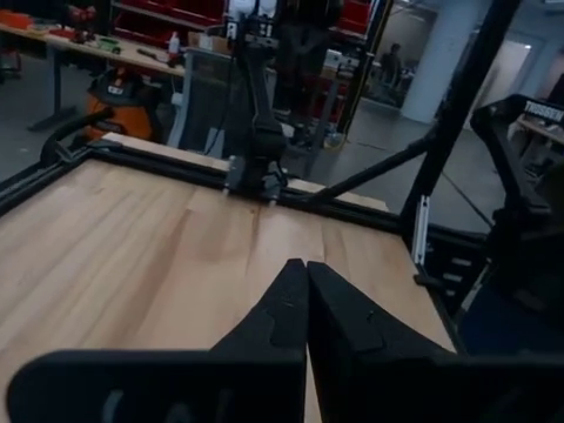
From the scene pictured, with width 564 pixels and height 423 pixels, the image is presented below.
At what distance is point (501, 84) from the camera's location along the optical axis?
17.862ft

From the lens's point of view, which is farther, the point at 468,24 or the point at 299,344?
the point at 468,24

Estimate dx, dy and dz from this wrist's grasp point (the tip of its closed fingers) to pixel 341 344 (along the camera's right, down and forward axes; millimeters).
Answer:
(3, 4, -40)

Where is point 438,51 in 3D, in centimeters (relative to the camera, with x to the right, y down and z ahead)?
(216.9, -221.8, 528.7)

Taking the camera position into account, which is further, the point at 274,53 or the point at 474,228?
the point at 474,228

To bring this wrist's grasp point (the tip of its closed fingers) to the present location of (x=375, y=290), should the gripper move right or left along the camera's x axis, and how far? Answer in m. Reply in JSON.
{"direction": "right", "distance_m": 0.154}

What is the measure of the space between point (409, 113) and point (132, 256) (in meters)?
5.66

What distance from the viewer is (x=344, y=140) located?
4455 millimetres

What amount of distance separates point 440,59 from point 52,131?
16.029 feet

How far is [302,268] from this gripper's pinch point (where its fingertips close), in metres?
0.01

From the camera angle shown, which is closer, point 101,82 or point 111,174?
point 111,174

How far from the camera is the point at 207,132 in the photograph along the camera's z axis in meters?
1.97

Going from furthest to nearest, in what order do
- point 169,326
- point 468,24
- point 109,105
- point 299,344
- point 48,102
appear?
point 468,24 > point 48,102 > point 109,105 > point 169,326 > point 299,344

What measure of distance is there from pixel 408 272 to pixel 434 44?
214.81 inches

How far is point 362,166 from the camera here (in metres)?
3.94

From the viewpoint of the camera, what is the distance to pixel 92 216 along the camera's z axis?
0.64 meters

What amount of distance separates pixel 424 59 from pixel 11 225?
5787mm

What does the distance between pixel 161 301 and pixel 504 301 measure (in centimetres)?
130.6

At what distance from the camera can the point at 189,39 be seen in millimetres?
2894

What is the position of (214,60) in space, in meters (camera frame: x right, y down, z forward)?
(-0.323, -0.719, 1.809)

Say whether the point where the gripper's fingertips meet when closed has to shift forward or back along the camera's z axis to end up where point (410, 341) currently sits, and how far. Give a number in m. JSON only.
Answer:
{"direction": "back", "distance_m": 0.047}

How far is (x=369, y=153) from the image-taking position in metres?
4.48

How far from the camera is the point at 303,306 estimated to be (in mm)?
76

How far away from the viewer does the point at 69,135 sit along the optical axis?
2540 millimetres

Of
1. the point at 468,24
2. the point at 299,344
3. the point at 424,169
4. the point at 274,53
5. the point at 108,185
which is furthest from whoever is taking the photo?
the point at 468,24

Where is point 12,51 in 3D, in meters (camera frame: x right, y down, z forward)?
(-2.585, -1.537, 3.573)

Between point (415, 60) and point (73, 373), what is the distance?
6096mm
